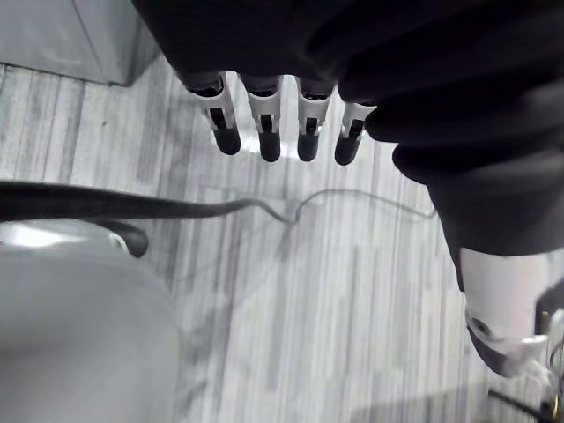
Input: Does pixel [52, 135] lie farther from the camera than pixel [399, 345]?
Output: no
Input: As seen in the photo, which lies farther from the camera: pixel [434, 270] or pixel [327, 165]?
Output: Seen from the camera, of pixel [434, 270] and pixel [327, 165] the further one is pixel [434, 270].
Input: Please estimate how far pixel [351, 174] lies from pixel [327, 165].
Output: In the real scene, pixel [351, 174] and pixel [327, 165] are separated by 8.3 centimetres, point to point.
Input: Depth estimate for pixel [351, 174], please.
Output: The distance from the camera to pixel [351, 174] comes out to 77.6 centimetres.
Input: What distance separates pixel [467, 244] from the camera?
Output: The z-distance from the camera to pixel [467, 244] is 12.0 centimetres.
